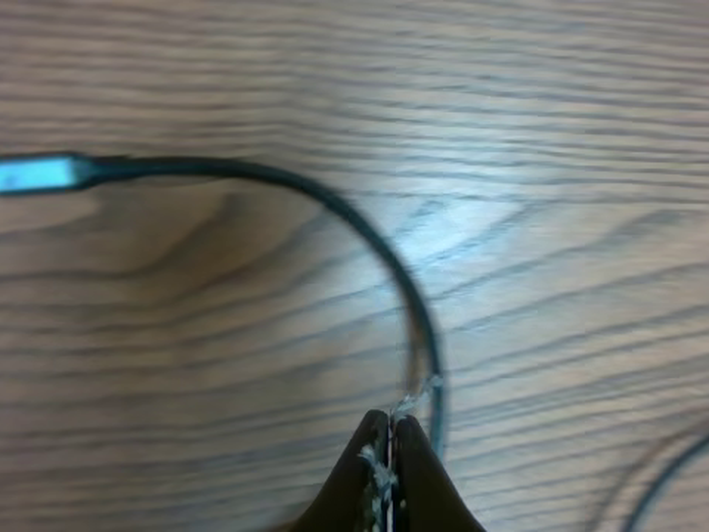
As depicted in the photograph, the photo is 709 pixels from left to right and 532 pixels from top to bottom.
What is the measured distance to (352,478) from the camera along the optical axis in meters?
0.066

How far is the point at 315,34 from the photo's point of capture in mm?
148

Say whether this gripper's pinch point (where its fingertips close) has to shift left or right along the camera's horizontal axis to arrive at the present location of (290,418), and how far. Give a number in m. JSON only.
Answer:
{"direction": "left", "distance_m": 0.027}

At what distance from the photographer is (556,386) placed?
6.13 inches

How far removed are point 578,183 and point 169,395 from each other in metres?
0.146

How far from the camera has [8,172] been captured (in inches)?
5.59

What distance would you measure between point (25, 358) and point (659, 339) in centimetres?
20.1

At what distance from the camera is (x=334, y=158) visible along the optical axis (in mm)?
149

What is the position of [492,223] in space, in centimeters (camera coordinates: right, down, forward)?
(4.5, -1.4, 15.2)

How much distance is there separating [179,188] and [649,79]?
0.157 metres

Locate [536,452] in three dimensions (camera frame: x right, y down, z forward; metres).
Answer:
(0.061, 0.063, 0.156)

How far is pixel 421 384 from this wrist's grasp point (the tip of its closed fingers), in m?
0.060

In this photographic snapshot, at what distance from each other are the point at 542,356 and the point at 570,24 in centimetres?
11.1

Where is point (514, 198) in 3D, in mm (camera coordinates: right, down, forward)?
(52, -22, 153)

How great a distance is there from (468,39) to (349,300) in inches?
3.61

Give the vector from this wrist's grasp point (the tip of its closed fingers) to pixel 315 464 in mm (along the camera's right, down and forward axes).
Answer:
(-20, 28, 57)

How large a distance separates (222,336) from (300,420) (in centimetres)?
3.6

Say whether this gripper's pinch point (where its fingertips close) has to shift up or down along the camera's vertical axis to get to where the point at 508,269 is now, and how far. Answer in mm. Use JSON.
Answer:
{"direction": "up", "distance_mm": 33}

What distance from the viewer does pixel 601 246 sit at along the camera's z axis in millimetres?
155

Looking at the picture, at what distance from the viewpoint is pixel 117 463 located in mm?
149

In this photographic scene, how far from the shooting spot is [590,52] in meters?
0.153

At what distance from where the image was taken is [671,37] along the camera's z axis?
154mm
